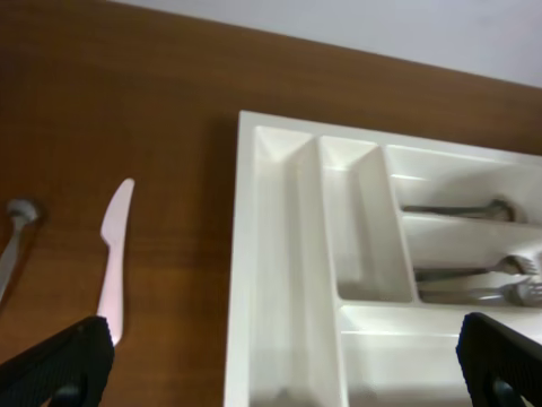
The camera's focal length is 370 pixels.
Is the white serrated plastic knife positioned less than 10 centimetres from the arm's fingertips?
No.
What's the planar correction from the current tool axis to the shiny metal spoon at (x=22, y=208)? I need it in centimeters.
Left: 25.6 centimetres and down: 8.5 centimetres.
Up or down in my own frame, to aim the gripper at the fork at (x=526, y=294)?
Down.
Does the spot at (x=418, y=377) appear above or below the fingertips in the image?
Below.
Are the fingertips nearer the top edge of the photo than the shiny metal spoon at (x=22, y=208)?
No.
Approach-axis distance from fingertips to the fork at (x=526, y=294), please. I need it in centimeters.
26.7 centimetres.
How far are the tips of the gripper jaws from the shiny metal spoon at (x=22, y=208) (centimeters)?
36.1 centimetres.
